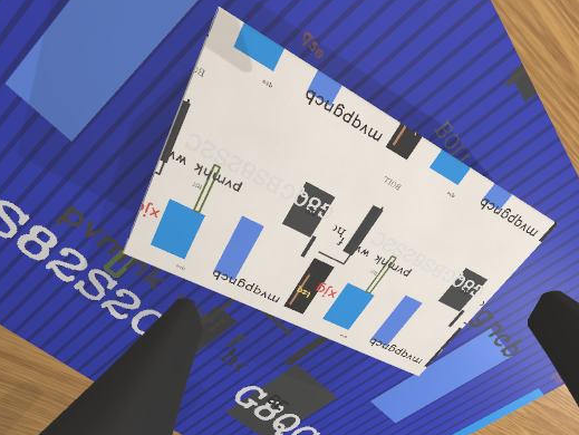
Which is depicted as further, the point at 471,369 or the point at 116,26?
the point at 471,369

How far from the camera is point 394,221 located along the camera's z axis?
0.14 metres

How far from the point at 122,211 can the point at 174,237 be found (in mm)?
57

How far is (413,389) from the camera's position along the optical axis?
0.778 ft

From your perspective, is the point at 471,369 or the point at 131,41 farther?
the point at 471,369

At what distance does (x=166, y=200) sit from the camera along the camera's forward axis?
14.3 cm

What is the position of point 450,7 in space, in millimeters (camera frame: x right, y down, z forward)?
(77, -101, 144)

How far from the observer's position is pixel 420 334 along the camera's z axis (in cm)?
16.9

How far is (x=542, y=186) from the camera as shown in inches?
6.86

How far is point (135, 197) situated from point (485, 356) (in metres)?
0.27

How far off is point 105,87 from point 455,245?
0.19 m

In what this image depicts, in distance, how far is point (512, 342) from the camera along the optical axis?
218 mm

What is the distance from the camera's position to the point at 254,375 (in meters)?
0.23

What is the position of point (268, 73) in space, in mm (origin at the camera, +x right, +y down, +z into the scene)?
(-8, -57, 123)

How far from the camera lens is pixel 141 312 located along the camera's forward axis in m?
0.21

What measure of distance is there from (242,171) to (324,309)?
84mm
